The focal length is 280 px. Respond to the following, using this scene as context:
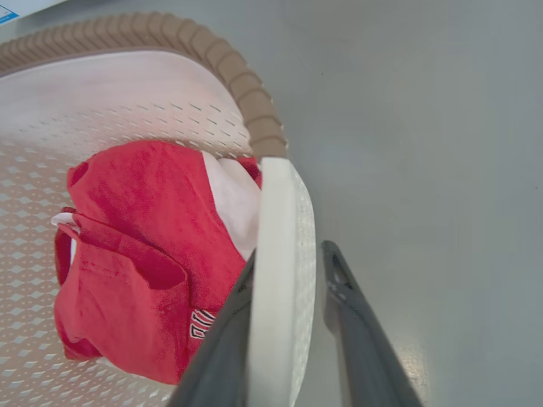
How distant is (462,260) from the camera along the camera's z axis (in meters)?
0.168

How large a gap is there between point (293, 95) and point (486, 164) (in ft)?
0.490

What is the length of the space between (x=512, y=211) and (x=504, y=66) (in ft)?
0.323

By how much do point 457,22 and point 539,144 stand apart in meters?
0.104

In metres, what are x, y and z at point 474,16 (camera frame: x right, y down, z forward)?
(0.145, -0.134, 0.179)

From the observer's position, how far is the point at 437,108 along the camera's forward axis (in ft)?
0.604

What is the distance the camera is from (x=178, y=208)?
0.176 m

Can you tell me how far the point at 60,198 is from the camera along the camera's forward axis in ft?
0.729

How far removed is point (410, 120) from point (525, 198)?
8.9cm

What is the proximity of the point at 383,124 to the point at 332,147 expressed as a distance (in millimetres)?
40

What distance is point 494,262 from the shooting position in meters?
0.162

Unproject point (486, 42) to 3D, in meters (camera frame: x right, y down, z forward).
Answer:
(0.149, -0.113, 0.175)

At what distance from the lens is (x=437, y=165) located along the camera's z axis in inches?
7.12

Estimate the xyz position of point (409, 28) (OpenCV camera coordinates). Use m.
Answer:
(0.104, -0.132, 0.196)

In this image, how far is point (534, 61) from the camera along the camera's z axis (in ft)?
0.533

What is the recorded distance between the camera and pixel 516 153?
0.163 meters

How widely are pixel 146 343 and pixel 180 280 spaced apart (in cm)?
4.4

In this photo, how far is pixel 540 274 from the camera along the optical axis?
15.0 centimetres
